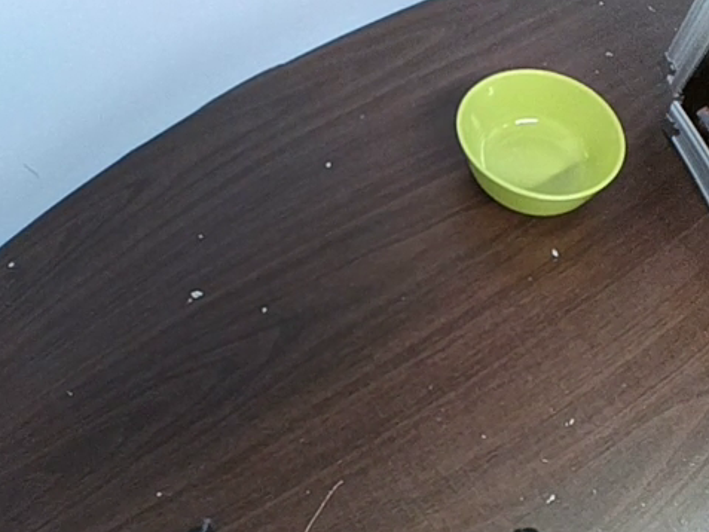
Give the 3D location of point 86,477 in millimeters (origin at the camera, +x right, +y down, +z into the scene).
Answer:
(-192, 148, 299)

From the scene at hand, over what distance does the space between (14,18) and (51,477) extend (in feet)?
1.128

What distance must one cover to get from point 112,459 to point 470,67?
1.383 ft

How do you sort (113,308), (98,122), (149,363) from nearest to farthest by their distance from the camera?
1. (149,363)
2. (113,308)
3. (98,122)

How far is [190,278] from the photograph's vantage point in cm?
35.5

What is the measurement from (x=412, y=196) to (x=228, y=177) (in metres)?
0.149

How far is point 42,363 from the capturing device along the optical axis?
0.344 m

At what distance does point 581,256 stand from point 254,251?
0.230 m

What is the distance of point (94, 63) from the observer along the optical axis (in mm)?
351

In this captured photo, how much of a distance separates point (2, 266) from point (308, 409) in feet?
1.102

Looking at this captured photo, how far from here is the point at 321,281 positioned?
1.107 feet

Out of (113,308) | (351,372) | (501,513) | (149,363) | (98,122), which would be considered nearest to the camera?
(501,513)

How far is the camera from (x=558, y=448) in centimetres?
26.6

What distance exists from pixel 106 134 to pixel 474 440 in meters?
0.392

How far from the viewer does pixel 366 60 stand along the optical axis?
427 millimetres

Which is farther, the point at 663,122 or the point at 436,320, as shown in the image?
the point at 663,122

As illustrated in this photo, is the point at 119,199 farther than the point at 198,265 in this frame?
Yes

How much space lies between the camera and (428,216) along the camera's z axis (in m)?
0.347

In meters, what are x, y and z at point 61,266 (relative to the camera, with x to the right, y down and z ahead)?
(-0.253, -0.003, 0.382)

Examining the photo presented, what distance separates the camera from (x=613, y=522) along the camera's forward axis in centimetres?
24.0

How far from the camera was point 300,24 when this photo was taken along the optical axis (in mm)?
425

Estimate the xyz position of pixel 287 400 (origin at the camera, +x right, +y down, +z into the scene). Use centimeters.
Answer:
(-4.2, 8.4, 30.5)
